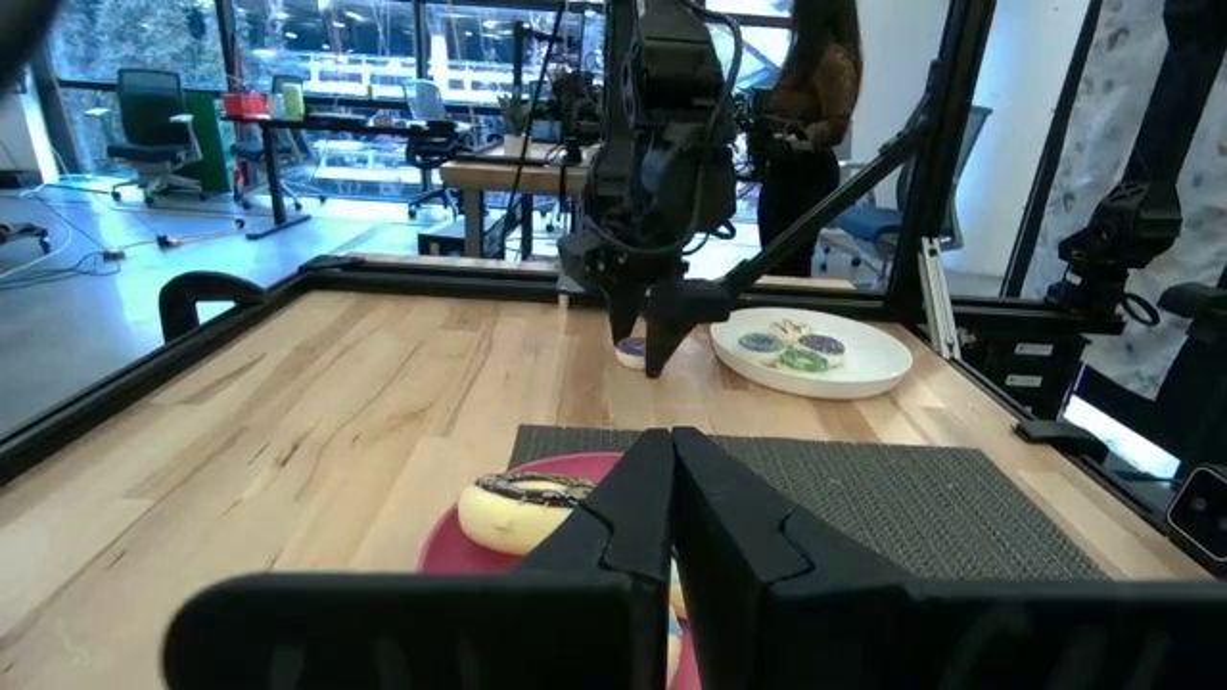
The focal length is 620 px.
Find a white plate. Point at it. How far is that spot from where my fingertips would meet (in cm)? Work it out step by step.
Where the fingertips would meet: pixel (675, 460), depth ≈ 11.0 cm
White plate: pixel (884, 370), depth ≈ 58.7 cm
Forward = object depth - fingertip depth = 58.7 - 11.0 = 47.7 cm
Right of the fingertips ≈ 24.3 cm
Down from the fingertips ≈ -0.1 cm
Distance = sqrt(forward^2 + right^2 + down^2) = sqrt(47.7^2 + 24.3^2 + (-0.1)^2) = 53.5 cm
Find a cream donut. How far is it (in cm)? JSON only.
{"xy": [512, 506], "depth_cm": 29.3}
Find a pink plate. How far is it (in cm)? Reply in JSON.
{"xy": [453, 554], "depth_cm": 31.1}
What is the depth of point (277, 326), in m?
0.63
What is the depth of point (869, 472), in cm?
44.3
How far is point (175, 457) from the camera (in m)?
0.41
